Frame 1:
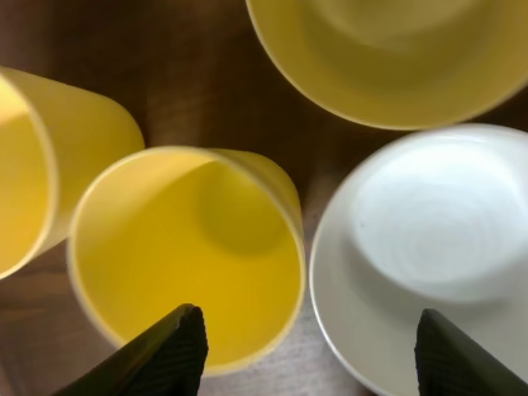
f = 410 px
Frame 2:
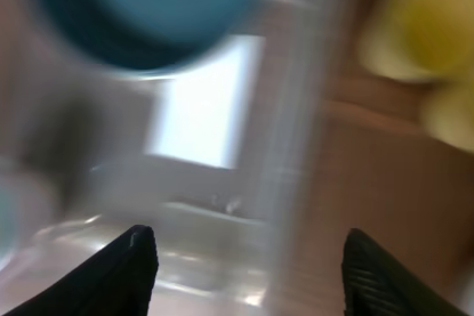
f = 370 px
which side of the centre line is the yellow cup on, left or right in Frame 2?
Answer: Right.
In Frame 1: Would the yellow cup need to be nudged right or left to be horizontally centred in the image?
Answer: Right.
